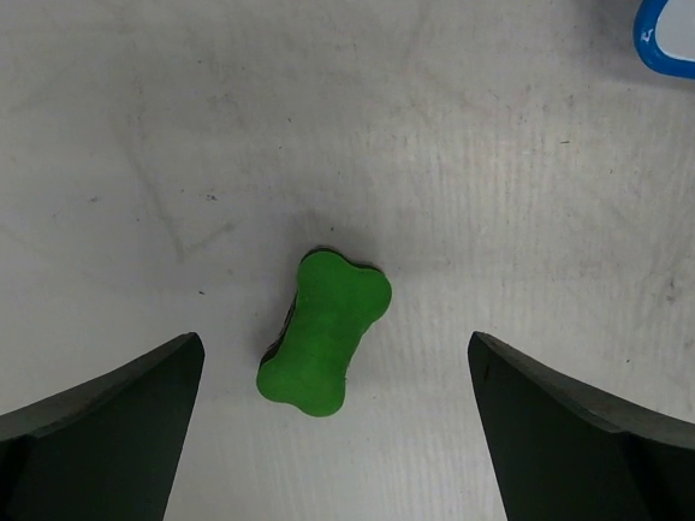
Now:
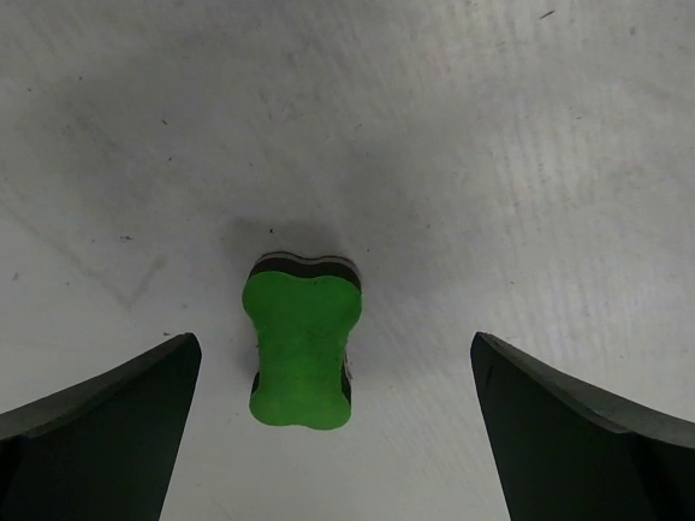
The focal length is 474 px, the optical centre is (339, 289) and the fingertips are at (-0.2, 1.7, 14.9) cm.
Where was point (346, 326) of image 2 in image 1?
[371, 317]
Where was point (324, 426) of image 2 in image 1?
[314, 412]
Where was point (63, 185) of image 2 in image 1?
[183, 139]
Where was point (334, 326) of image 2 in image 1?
[362, 315]
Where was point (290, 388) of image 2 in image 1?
[302, 364]
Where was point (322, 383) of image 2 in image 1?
[332, 366]
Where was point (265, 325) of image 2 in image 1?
[307, 297]
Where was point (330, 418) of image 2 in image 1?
[323, 404]
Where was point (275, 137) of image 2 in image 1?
[365, 159]
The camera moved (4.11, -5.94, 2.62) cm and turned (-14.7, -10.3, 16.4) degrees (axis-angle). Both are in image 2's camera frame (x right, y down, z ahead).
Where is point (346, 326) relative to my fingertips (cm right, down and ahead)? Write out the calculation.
In image 1: (371, 317)
Lens distortion: small
With the camera's turn undone = (371, 317) rotated by (14.7, 10.3, -16.4) degrees = (449, 171)
Parallax in y = 171 - 326 = -155 px
Pixels from centre = 171 - 289 = -118 px
Depth = (focal length * move down - pixels from centre * move ahead) / parallax = (474 * (-5.94) - (-118) * 2.62) / (-155) = (-2815.56 - (-309.16)) / (-155) = -2506.4 / (-155) = 16.2 cm
Right of the camera = (x - centre x) * depth / focal length = (346 - 339) * 16.2 / 474 = 0.2 cm
Down from the camera = (y - centre y) * depth / focal length = (326 - 289) * 16.2 / 474 = 1.3 cm
From the fingertips = (right, down, depth) - fingertips = (0.2, 1.3, 16.2) - (-0.2, 1.7, 14.9) = (0.4, -0.4, 1.3) cm
Is that point where the fingertips would close? maybe
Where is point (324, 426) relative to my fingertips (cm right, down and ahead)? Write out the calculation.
In image 1: (314, 412)
Lens distortion: small
With the camera's turn undone = (314, 412) rotated by (14.7, 10.3, -16.4) degrees = (416, 280)
Parallax in y = 280 - 426 = -146 px
Pixels from centre = 280 - 289 = -9 px
Depth = (focal length * move down - pixels from centre * move ahead) / parallax = (474 * (-5.94) - (-9) * 2.62) / (-146) = (-2815.56 - (-23.58)) / (-146) = -2791.98 / (-146) = 19.1 cm
Right of the camera = (x - centre x) * depth / focal length = (324 - 339) * 19.1 / 474 = -0.6 cm
Down from the camera = (y - centre y) * depth / focal length = (426 - 289) * 19.1 / 474 = 5.5 cm
From the fingertips = (right, down, depth) - fingertips = (-0.6, 5.5, 19.1) - (-0.2, 1.7, 14.9) = (-0.4, 3.8, 4.2) cm
Is that point where the fingertips would close? no
